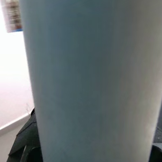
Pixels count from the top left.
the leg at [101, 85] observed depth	4.4 cm
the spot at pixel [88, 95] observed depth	4.5 cm
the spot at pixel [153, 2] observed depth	3.9 cm
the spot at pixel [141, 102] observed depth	4.9 cm
